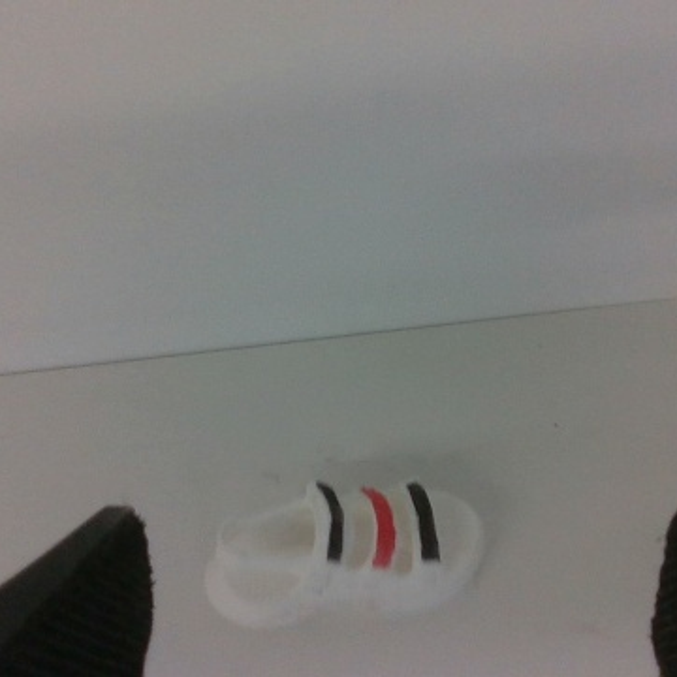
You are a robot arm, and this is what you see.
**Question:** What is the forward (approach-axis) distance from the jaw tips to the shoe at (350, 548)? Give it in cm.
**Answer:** 23.5 cm

